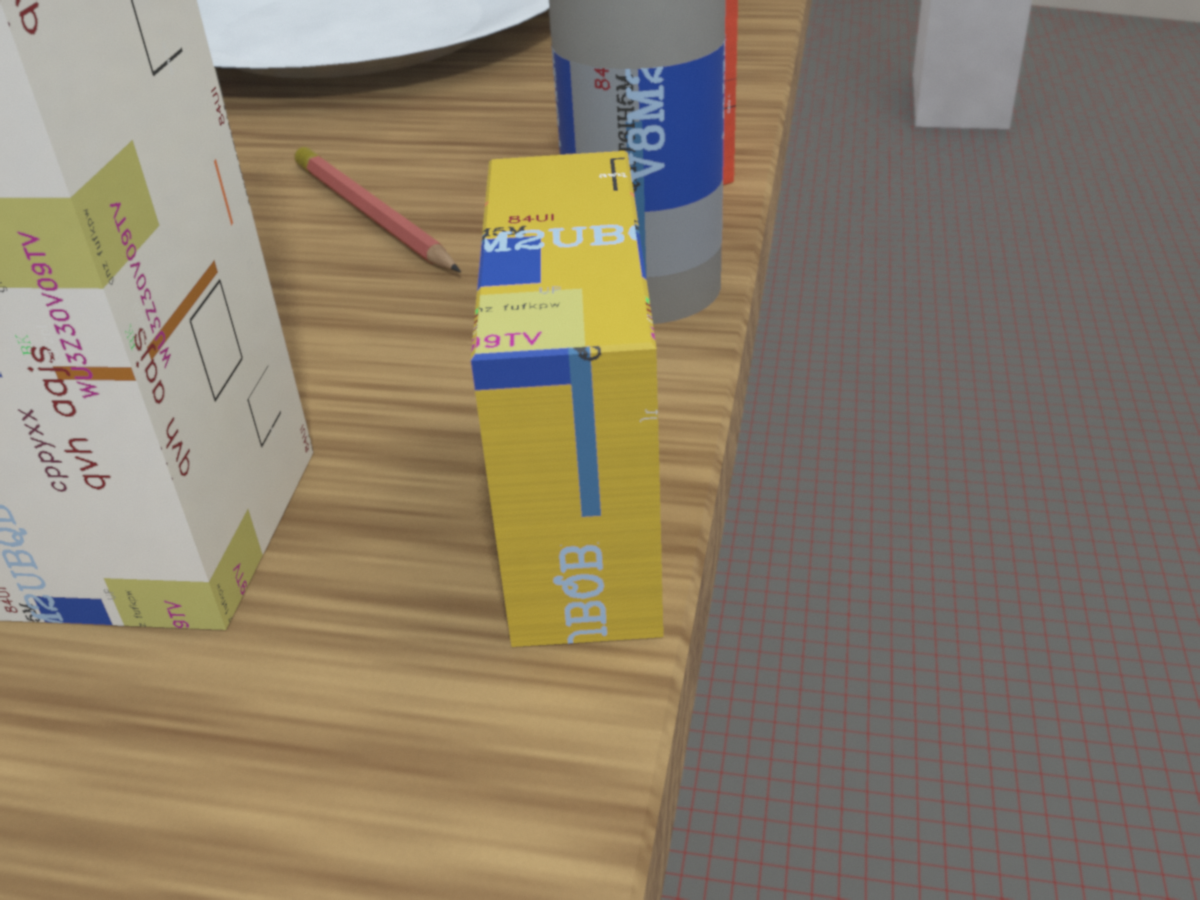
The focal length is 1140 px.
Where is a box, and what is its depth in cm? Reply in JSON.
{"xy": [569, 400], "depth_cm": 19.0}
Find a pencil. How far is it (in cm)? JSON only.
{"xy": [375, 209], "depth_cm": 37.5}
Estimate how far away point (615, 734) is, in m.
0.208
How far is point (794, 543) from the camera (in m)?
1.242
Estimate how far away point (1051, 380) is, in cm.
146.0
